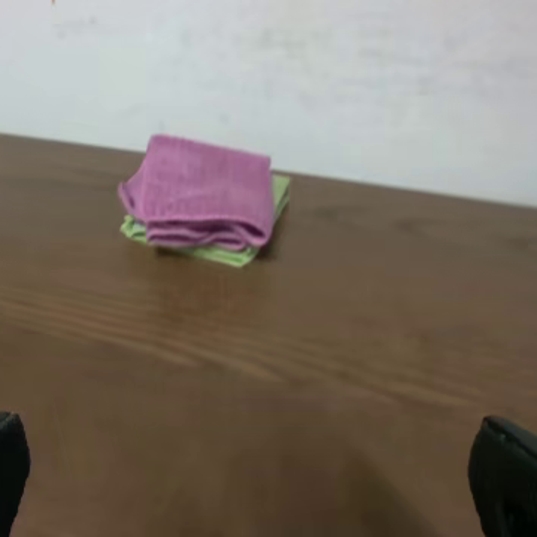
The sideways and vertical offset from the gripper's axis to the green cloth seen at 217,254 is 2.6 cm left and 10.6 cm down.
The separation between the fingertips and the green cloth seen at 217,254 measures 34.2 cm.
